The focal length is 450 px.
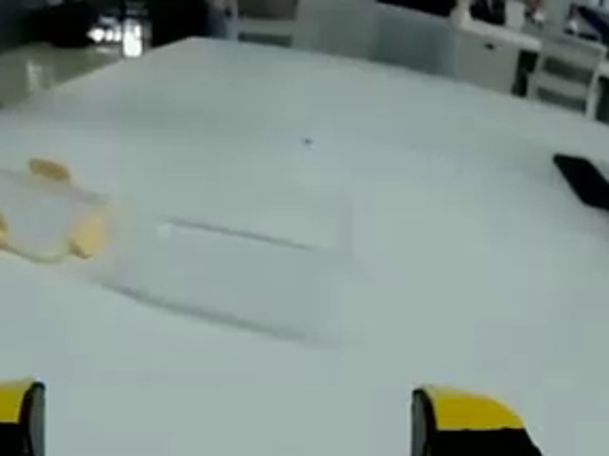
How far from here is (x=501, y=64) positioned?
2.69m

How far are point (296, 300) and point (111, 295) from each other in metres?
0.14

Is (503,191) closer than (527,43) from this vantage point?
Yes

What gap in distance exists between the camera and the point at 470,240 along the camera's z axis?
0.45 meters

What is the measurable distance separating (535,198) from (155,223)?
479 mm

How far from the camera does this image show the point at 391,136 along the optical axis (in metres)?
0.66

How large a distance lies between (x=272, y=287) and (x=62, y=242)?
18.5 centimetres

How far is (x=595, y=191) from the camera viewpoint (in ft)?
1.93

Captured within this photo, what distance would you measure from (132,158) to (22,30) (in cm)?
505.5

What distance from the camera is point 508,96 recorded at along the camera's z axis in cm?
102.7

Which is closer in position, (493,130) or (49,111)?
(49,111)

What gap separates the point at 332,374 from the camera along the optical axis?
0.29 m

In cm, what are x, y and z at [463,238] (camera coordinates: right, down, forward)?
(16.6, 1.3, 44.8)

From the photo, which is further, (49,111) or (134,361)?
(49,111)

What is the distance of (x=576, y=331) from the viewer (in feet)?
1.13

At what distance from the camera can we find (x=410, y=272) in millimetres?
391

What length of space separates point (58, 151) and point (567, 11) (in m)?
5.20

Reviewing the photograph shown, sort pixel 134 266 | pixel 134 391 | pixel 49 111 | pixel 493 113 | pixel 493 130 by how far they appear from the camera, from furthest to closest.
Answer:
pixel 493 113 > pixel 493 130 > pixel 49 111 > pixel 134 266 > pixel 134 391

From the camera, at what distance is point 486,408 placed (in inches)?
3.75

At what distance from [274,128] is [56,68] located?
3.82m

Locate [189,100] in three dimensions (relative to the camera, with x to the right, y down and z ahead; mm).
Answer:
(-185, -209, 700)

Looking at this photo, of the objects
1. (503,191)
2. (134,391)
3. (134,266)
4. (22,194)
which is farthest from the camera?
(503,191)

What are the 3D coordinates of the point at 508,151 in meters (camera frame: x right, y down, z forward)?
(0.342, -0.118, 0.686)
